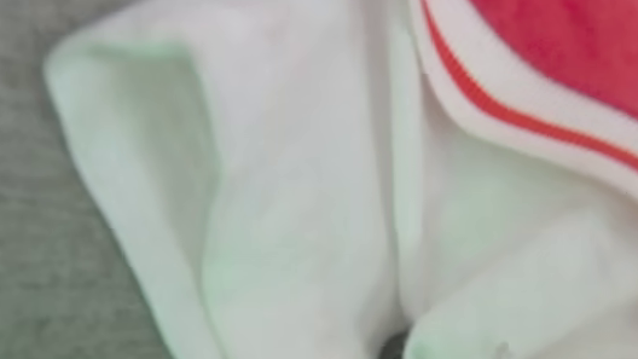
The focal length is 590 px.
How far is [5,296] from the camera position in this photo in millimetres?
70

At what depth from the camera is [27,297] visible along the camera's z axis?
7.1 centimetres

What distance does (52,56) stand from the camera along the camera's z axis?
78 millimetres

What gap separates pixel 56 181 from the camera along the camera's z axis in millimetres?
74

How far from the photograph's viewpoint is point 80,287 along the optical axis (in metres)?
0.07

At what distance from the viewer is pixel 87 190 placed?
7.5 cm

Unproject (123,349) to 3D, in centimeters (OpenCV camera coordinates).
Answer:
(-2.3, 2.0, 7.3)

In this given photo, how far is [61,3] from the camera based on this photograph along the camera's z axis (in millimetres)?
79

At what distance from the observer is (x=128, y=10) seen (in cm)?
8.1

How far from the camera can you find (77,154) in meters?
0.07
